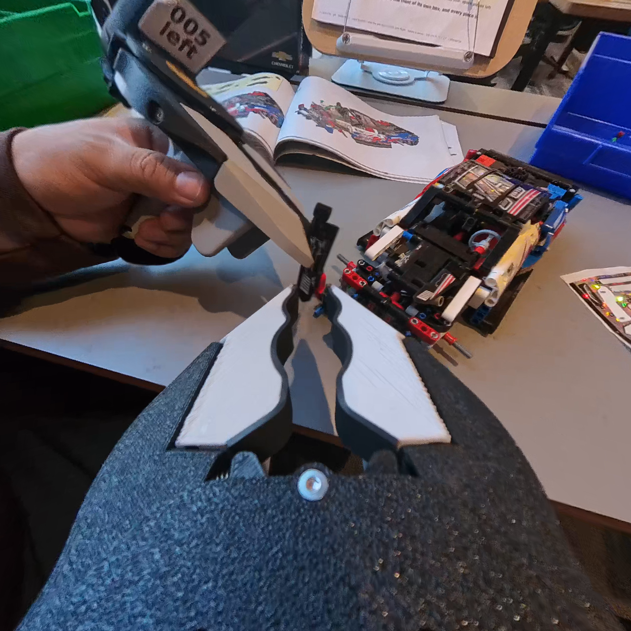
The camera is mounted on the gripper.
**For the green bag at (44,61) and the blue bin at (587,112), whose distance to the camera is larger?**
the blue bin

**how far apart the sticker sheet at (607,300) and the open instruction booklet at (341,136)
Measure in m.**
approximately 0.340 m

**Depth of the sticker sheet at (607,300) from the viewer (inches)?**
approximately 9.7 in

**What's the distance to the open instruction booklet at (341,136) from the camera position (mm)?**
approximately 348 mm

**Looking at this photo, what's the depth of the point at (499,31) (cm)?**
approximately 39.9 cm

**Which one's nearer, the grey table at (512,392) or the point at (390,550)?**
the point at (390,550)

